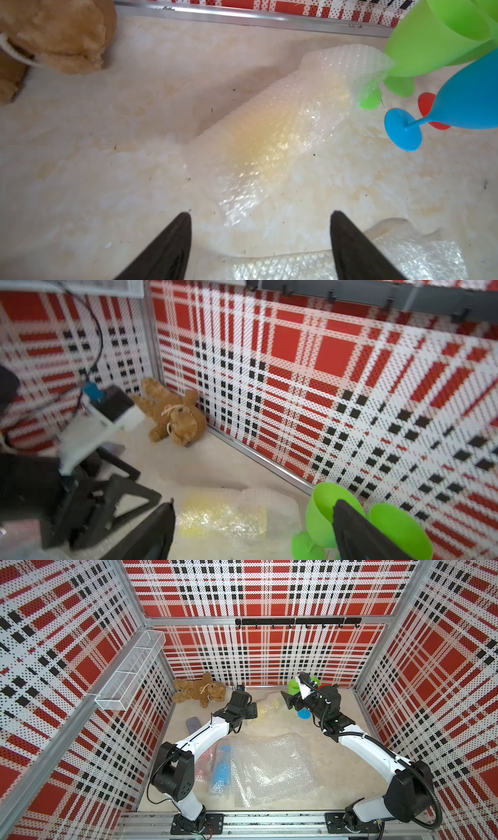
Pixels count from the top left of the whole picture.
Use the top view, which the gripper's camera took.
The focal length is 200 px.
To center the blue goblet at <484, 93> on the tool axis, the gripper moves 25.6 centimetres right and 0.6 centimetres up.
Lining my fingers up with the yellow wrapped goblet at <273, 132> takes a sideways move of 1.5 centimetres right.
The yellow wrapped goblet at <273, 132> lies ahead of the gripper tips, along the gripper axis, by 11.7 centimetres.
